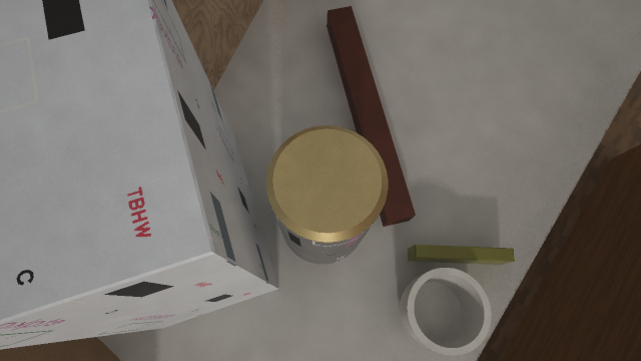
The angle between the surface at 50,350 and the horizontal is 89 deg.
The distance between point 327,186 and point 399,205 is 11.6 centimetres.
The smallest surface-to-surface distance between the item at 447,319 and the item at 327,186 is 4.6 centimetres.
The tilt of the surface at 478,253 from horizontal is 1 deg.
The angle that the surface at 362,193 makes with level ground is 0 deg.
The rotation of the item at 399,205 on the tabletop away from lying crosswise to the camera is 77 deg.
